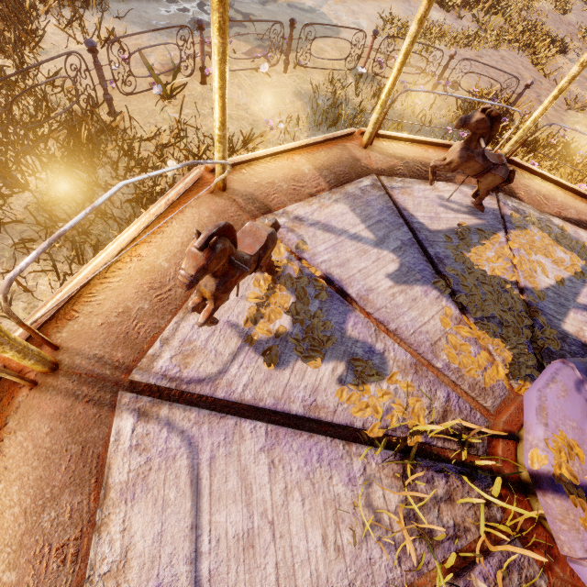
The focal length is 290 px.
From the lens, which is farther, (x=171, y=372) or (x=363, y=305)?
(x=363, y=305)

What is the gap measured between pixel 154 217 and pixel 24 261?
43.4 inches

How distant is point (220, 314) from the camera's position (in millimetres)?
2242

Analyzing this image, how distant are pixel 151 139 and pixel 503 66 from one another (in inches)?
463

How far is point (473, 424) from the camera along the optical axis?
2242 mm

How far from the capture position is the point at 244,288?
2.39 m

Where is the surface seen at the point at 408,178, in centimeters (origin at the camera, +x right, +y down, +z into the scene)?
(140, -140, 358)

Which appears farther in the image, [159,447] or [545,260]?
[545,260]

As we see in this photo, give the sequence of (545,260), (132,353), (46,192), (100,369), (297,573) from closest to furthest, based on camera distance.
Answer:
1. (297,573)
2. (100,369)
3. (132,353)
4. (545,260)
5. (46,192)

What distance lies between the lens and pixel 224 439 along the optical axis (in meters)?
1.83

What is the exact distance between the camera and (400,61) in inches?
110

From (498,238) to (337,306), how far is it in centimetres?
228

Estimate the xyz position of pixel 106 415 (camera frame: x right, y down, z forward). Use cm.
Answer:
(-115, 75, 181)

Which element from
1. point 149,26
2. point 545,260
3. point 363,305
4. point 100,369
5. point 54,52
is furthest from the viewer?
point 149,26

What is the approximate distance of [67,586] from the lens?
1.42 m

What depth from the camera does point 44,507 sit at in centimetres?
147

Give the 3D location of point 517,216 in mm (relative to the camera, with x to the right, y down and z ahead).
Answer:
(2810, -960, 3678)

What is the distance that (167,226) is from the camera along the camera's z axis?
8.00 feet

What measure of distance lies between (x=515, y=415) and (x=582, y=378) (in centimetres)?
54

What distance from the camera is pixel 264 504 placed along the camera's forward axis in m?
1.74

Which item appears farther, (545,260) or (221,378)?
(545,260)

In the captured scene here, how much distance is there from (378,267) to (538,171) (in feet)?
10.3

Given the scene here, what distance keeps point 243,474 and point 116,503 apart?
68cm
